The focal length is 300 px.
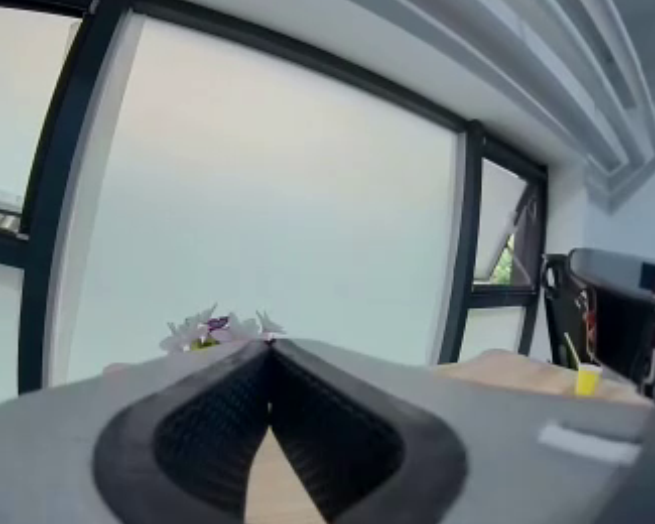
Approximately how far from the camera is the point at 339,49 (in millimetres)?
952

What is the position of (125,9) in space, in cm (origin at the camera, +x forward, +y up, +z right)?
(59.4, 76.0, -59.9)

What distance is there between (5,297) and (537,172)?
2.742m

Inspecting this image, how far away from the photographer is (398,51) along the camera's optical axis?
3.025 ft

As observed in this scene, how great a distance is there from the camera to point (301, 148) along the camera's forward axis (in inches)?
40.75

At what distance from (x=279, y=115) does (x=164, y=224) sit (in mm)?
546

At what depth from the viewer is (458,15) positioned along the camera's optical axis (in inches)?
36.66

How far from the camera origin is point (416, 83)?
1.142 meters

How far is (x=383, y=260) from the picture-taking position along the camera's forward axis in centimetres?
129.6

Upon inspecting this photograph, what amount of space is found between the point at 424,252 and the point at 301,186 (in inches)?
26.97

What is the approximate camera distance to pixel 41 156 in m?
0.557

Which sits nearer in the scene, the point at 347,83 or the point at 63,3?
the point at 63,3

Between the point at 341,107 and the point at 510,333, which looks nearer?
the point at 341,107

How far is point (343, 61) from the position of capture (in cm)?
101.5

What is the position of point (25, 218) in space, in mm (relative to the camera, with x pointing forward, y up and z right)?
(568, 77, -793)

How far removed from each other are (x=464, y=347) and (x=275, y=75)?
5.468ft

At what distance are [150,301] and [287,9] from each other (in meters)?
1.030

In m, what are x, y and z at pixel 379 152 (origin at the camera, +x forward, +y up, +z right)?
(1.219, 0.449, 0.228)

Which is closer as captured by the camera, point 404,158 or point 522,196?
point 404,158

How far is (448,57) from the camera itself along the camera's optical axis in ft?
3.016

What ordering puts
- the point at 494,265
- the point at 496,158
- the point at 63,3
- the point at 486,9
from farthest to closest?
the point at 494,265 → the point at 496,158 → the point at 486,9 → the point at 63,3

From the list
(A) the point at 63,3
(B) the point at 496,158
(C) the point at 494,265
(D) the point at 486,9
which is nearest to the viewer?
(A) the point at 63,3

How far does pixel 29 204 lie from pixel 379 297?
127.5 centimetres
